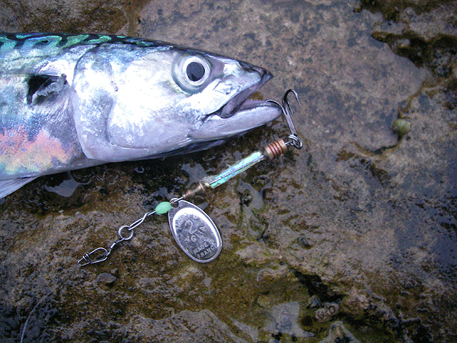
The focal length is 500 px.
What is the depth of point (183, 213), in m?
0.165
